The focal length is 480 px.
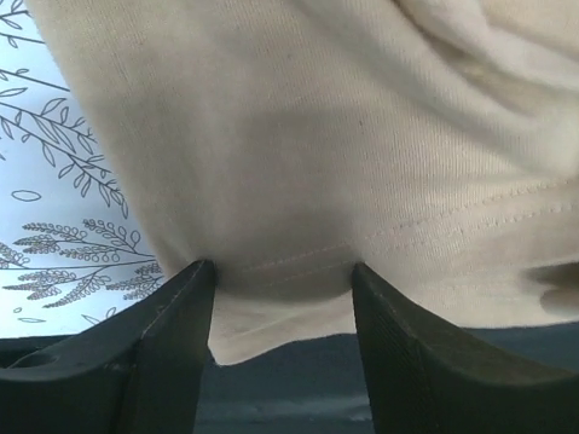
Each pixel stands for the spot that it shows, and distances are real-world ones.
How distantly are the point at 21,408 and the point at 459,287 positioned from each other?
5.28 inches

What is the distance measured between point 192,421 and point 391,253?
0.236 ft

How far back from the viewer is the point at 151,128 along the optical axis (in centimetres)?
11.7

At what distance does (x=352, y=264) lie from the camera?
0.475ft

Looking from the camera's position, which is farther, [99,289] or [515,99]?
[99,289]

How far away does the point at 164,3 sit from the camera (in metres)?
0.100

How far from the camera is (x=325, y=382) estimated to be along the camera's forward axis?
0.193m

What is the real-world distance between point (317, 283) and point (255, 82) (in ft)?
0.220

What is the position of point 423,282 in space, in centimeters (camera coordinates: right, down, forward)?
(4.2, 2.0, 14.9)

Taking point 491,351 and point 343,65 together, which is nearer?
point 491,351

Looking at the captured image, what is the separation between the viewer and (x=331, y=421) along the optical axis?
212 millimetres

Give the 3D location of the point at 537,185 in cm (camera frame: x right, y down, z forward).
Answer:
(6.8, -0.9, 13.0)

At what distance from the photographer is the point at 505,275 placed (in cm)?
14.8

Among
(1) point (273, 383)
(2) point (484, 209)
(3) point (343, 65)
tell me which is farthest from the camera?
(1) point (273, 383)

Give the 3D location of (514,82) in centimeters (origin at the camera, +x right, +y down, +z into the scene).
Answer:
(5.1, -3.0, 10.7)

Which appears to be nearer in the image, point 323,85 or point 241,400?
point 323,85

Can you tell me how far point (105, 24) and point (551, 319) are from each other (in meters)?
0.160

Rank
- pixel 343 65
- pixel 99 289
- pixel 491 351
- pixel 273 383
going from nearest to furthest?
pixel 491 351 → pixel 343 65 → pixel 99 289 → pixel 273 383

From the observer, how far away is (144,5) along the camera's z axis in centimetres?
10.0

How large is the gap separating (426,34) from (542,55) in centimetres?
2.7

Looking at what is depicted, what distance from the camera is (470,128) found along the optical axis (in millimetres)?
114

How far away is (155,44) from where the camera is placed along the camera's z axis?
105 mm

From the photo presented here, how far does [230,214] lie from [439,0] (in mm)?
75
